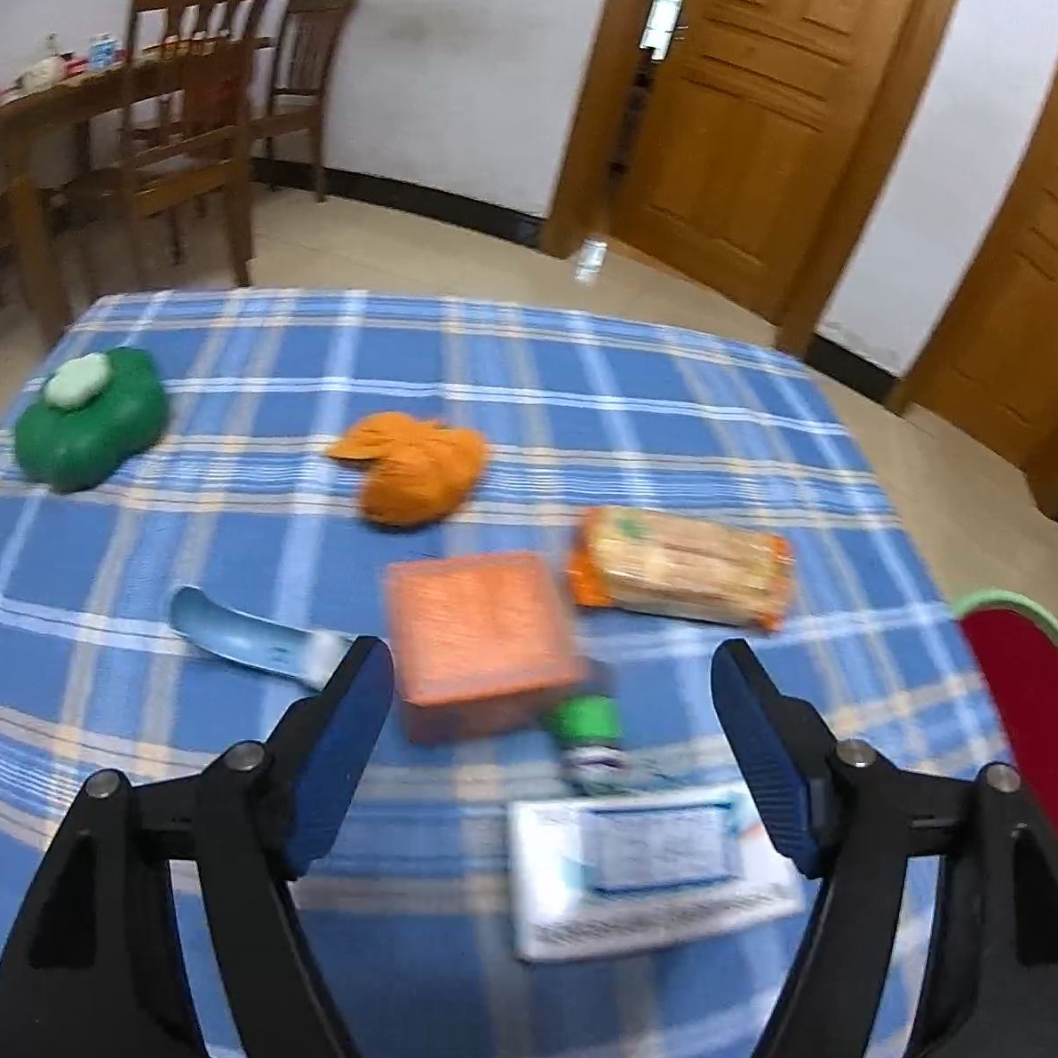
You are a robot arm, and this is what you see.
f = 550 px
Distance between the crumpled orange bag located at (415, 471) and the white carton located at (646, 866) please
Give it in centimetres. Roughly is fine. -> About 16 cm apart.
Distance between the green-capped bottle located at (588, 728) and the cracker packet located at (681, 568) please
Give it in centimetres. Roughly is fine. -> About 8 cm apart.
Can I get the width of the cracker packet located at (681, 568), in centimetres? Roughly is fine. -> Maybe 4 cm.
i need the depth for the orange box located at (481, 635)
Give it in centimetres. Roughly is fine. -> It's about 15 cm away.
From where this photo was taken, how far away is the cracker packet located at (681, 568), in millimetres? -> 208 mm from the camera.
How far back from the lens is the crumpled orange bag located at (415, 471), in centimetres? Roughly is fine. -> 21 cm.
